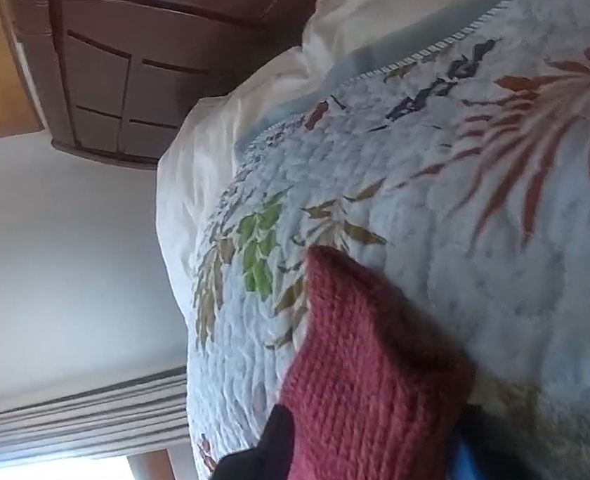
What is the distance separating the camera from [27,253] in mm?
1643

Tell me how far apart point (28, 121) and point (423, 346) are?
1425mm

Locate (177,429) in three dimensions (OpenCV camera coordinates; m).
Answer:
(-0.555, 0.816, 1.762)

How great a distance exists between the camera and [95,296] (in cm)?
173.9

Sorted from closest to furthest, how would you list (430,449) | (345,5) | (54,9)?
(430,449) → (345,5) → (54,9)

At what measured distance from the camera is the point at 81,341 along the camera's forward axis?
1681 millimetres

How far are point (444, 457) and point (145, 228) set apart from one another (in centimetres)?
190.3

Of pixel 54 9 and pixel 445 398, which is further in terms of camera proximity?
pixel 54 9

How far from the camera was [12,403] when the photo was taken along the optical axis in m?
1.500

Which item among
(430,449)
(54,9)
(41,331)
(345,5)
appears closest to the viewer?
(430,449)

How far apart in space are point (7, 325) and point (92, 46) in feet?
4.599

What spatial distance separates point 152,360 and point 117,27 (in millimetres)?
1476

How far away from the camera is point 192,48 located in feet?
2.291

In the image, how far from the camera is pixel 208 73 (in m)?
0.787

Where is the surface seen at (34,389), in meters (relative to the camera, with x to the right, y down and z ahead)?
(-1.168, 0.579, 1.555)

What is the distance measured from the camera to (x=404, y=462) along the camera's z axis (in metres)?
0.104

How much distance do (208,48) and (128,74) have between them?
0.235m

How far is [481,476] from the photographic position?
74mm

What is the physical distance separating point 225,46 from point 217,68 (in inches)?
3.49

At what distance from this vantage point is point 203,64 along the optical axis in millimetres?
754

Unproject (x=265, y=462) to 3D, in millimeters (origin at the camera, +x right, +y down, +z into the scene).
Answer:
(-8, 50, 89)

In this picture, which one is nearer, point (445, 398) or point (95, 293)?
point (445, 398)

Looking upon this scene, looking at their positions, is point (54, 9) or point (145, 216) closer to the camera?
point (54, 9)
